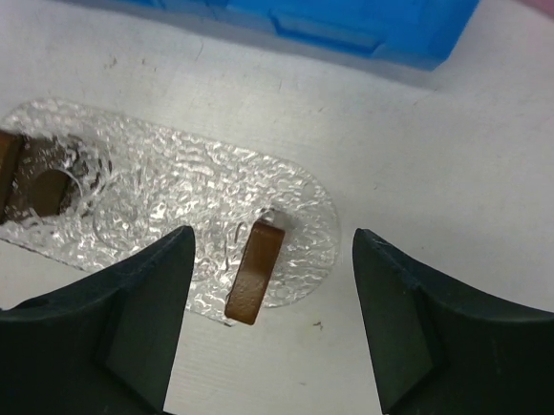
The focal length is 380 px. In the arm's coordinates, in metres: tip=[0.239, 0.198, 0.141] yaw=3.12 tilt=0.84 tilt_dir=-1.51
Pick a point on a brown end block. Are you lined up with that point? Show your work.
Brown end block: pixel (266, 239)
Where the gripper would land, going straight down: (292, 207)
Offset right in the picture ≈ -0.011 m
Offset up in the picture ≈ -0.011 m
Picture right, in the arm's axes = (cos(yaw), sin(yaw)) = (cos(3.12), sin(3.12)) = (-1.000, 0.022)
Picture up, in the arm's axes = (-sin(yaw), cos(yaw)) = (-0.022, -1.000)
Move = offset right * picture right + offset up * picture up = -0.011 * (-1.000, 0.022) + (-0.011) * (-0.022, -1.000) = (0.011, 0.011) m
Target = tip + move = (0.239, 0.198) + (0.011, 0.011) = (0.250, 0.209) m
Distance to move = sqrt(0.011^2 + 0.011^2) = 0.016 m
Lined up (within 0.02 m)? 0.016 < 0.02, so yes
